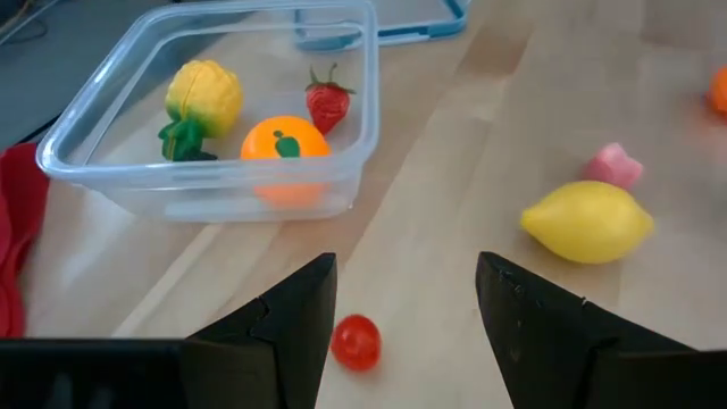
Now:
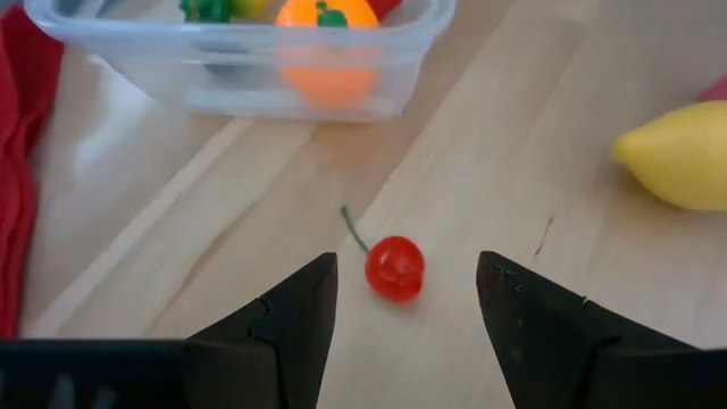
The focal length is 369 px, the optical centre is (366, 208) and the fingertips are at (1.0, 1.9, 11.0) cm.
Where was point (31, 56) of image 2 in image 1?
[23, 187]
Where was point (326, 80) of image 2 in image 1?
[286, 190]
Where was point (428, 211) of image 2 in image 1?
[381, 288]
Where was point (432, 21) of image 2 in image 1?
[363, 145]
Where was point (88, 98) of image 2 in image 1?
[72, 220]
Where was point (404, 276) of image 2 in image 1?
[364, 349]
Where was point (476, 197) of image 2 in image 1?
[419, 269]
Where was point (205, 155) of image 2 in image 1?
[186, 256]
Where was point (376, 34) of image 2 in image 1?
[321, 160]
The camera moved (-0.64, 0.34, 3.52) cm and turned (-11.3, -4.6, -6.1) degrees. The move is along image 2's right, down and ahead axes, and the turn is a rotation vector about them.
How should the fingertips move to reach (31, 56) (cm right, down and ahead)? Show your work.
In image 1: (23, 187)
Lens distortion: small
Corrected for the turn = (23, 187) rotated by (11.3, 4.6, 6.1) degrees = (70, 82)
Parallax in x = 70 - 31 = 39 px
Pixels from centre = 70 - 366 = -296 px
Depth = (focal length · move right - pixels from centre · move ahead) / parallax = (369 · (-0.64) - (-296) · 3.52) / 39 = (-236.16 - (-1041.92)) / 39 = 805.76 / 39 = 20.7 cm
Right of the camera ≈ -19.1 cm
Down from the camera ≈ -8.6 cm
From the fingertips = (right, down, depth) - fingertips = (-19.1, -8.6, 20.7) - (1.0, 1.9, 11.0) = (-20.1, -10.5, 9.7) cm
Would closing now pinch that exact spot? no
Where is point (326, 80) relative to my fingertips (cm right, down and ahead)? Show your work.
In image 1: (286, 190)
Lens distortion: small
Corrected for the turn = (286, 190) rotated by (11.3, 4.6, 6.1) degrees = (321, 109)
Parallax in y = 109 - 80 = 29 px
Pixels from centre = 109 - 208 = -99 px
Depth = (focal length · move down - pixels from centre · move ahead) / parallax = (369 · 0.34 - (-99) · 3.52) / 29 = (125.46 - (-348.48)) / 29 = 473.94 / 29 = 16.3 cm
Right of the camera = (x - centre x) · depth / focal length = (326 - 366) · 16.3 / 369 = -1.8 cm
Down from the camera = (y - centre y) · depth / focal length = (80 - 208) · 16.3 / 369 = -5.7 cm
From the fingertips = (right, down, depth) - fingertips = (-1.8, -5.7, 16.3) - (1.0, 1.9, 11.0) = (-2.8, -7.6, 5.3) cm
Would closing now pinch that exact spot? no
